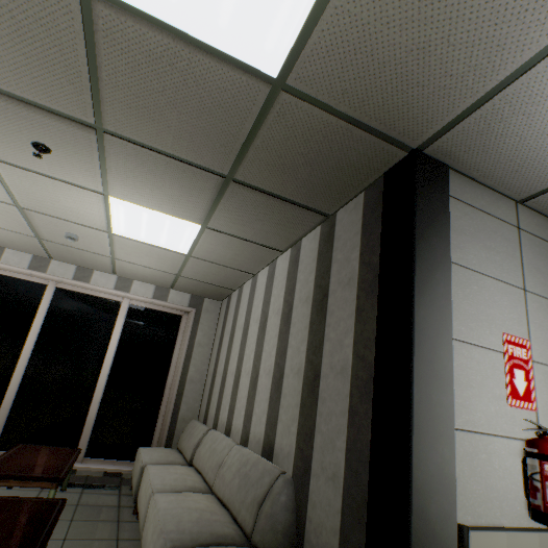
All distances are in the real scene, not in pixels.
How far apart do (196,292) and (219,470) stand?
3.37 m

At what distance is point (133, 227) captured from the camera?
3.97 m

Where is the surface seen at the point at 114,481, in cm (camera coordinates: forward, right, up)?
(510, -252, -328)

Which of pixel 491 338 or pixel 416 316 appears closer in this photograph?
pixel 416 316

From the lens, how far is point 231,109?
2.13 meters

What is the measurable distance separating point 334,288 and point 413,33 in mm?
1669

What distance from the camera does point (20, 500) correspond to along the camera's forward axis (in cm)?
267

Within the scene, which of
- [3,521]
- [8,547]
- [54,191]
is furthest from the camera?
[54,191]

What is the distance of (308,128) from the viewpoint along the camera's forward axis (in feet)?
7.17

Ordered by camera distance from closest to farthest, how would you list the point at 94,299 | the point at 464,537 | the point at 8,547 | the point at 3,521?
the point at 464,537, the point at 8,547, the point at 3,521, the point at 94,299

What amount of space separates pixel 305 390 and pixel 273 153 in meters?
1.85

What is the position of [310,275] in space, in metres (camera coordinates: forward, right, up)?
(3.19, 0.35, -0.02)

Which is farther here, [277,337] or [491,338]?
[277,337]

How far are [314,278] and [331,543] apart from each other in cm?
195

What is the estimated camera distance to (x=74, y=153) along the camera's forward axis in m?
2.79

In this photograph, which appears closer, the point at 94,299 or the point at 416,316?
the point at 416,316

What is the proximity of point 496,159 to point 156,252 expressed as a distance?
3.93m

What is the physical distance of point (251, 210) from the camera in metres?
3.23

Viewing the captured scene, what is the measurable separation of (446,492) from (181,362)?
510 centimetres

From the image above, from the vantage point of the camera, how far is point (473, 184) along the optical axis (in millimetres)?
2418

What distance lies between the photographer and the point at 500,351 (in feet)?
6.76

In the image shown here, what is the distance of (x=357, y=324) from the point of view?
229 centimetres

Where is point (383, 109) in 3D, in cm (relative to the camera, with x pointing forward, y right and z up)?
(198, 64, 95)
